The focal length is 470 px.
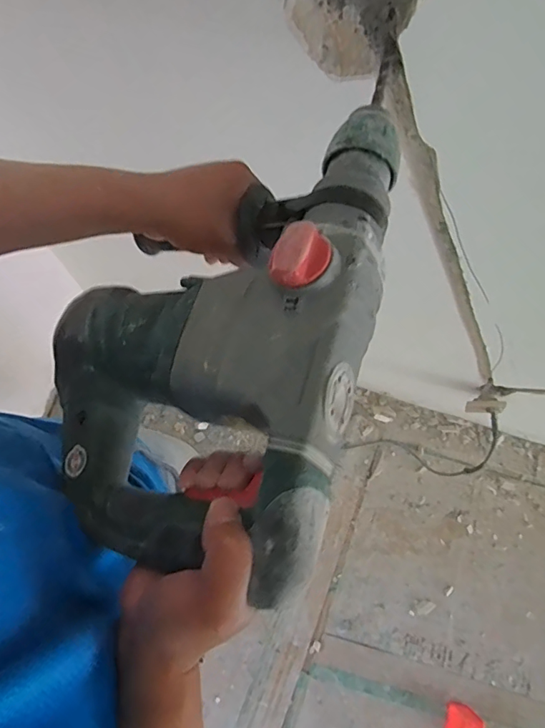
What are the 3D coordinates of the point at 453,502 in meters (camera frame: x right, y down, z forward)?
(0.530, 0.405, 1.383)

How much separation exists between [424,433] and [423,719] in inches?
29.33

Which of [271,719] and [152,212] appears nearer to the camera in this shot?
[152,212]

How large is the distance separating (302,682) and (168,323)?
4.148 feet

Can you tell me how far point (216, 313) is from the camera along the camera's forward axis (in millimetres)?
306

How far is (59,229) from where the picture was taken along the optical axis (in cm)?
35.5

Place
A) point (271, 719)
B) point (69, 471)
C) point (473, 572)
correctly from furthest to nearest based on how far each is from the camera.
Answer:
point (473, 572), point (271, 719), point (69, 471)

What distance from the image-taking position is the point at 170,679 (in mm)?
264

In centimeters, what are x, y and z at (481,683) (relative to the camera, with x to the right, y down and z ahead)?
(55.3, 84.3, 124.9)

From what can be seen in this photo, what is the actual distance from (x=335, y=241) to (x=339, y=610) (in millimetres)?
1242

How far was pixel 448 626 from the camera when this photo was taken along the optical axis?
1.30 m

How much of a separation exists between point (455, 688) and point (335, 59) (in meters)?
1.46

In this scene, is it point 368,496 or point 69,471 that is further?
point 368,496

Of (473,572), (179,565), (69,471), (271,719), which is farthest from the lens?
(473,572)

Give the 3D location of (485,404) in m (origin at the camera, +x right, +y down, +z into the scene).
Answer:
(0.503, 0.094, 1.118)

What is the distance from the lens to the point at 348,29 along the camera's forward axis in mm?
410

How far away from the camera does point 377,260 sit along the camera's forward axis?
329mm

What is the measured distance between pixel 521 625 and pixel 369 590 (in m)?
0.42

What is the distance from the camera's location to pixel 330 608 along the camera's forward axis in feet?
4.22

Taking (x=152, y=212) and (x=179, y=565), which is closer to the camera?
(x=179, y=565)

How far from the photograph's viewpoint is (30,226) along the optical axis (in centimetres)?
34.3

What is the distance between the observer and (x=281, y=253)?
0.29 metres
